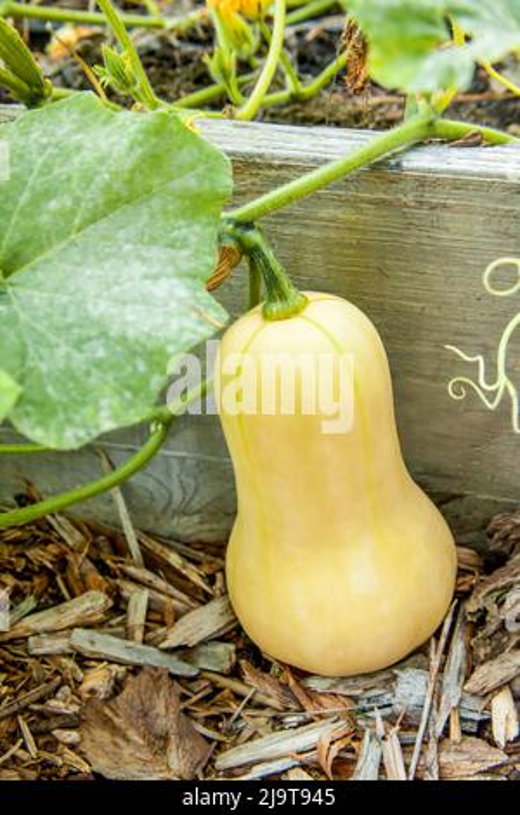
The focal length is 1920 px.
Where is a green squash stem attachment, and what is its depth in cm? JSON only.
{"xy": [267, 271], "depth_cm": 104.8}
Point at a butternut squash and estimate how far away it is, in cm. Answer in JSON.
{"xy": [326, 505], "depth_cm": 110.0}
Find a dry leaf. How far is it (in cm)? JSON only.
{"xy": [143, 732], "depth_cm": 112.1}
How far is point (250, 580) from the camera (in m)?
1.148
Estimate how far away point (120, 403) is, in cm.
96.0
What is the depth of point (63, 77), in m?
1.416
